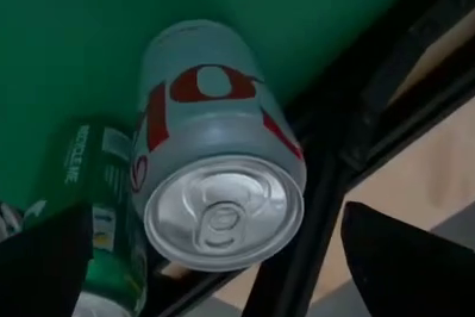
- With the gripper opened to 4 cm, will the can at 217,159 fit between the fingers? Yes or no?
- no
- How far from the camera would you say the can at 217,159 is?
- 12.6 cm
